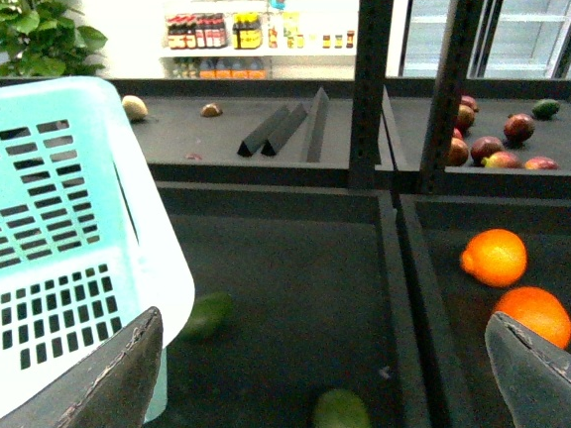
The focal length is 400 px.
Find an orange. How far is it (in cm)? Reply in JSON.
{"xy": [495, 255], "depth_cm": 63.4}
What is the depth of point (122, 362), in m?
0.079
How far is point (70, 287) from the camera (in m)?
0.411
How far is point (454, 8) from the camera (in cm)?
62.2
